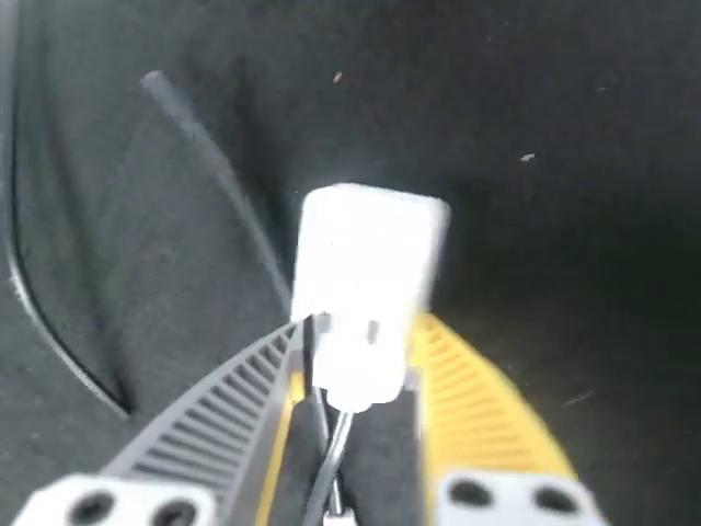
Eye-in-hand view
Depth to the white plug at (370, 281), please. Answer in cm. 11.4 cm
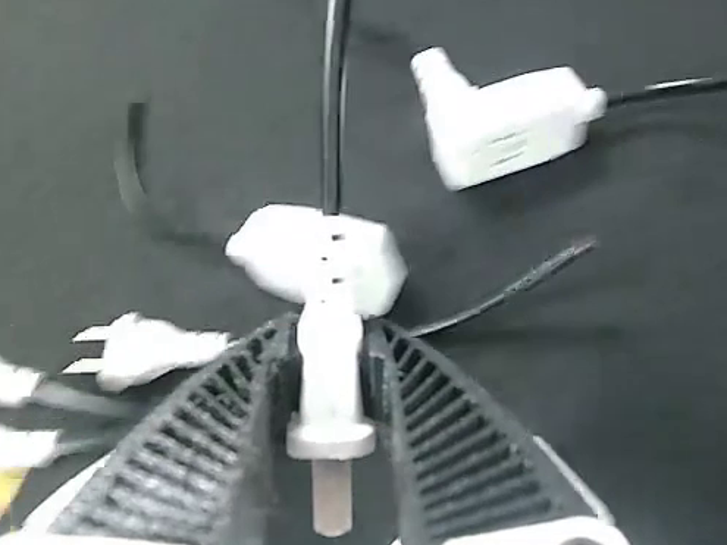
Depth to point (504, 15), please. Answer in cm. 27.5 cm
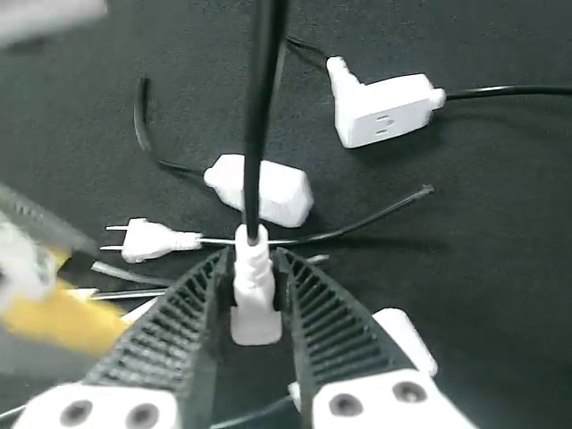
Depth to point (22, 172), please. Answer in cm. 28.0 cm
